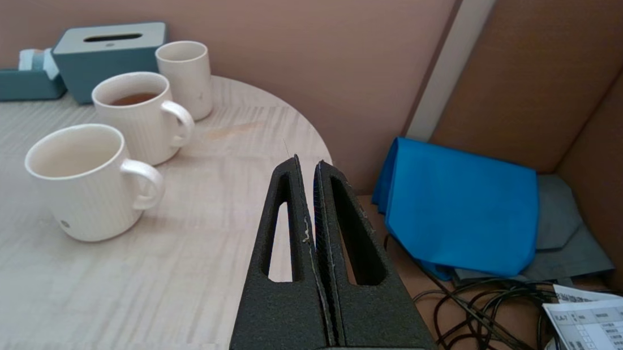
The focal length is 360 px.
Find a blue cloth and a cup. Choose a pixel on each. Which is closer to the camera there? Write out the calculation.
Blue cloth: pixel (455, 198), depth ~ 71.8 cm
Cup: pixel (78, 153), depth ~ 40.8 cm
Depths: 40.8 < 71.8
Answer: cup
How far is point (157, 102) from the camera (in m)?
0.446
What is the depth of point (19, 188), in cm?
46.6
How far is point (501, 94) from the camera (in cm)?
68.7
